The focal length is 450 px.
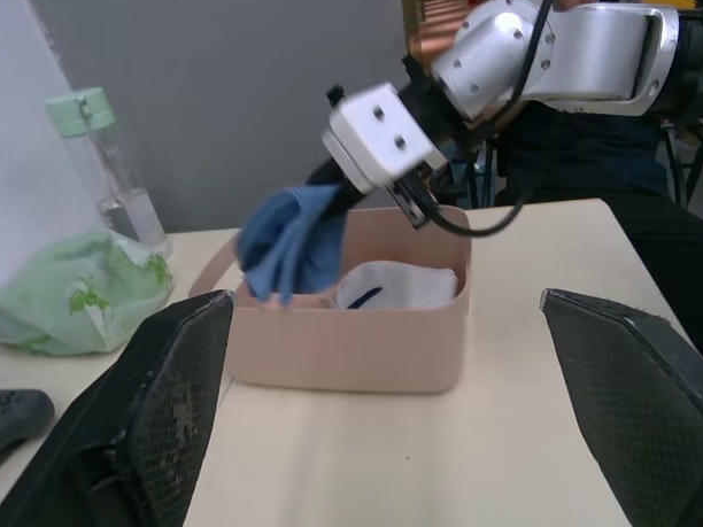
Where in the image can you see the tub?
[348, 347]

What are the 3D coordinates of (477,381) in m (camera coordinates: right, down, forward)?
(0.102, 0.096, 0.373)

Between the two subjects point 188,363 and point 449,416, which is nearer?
point 188,363

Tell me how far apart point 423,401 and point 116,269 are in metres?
0.415

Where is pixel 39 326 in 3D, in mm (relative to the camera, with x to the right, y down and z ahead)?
(-359, 73, 516)

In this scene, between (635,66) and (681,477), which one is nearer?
(681,477)

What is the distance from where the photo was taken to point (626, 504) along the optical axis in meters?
0.075

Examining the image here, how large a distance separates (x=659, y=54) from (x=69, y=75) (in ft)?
2.832

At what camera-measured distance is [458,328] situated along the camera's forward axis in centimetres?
34.5

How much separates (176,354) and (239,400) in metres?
0.372

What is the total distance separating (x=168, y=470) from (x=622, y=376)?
0.236ft

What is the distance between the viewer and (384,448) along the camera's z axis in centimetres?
34.0

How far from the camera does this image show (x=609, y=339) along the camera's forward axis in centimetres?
7.7

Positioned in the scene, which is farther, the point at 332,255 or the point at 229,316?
the point at 332,255

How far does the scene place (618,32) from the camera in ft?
0.806

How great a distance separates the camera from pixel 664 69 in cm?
24.9

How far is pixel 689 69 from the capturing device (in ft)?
0.822

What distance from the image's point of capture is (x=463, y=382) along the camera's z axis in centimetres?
37.5

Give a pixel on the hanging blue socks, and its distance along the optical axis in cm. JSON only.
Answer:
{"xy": [285, 243], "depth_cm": 30.2}
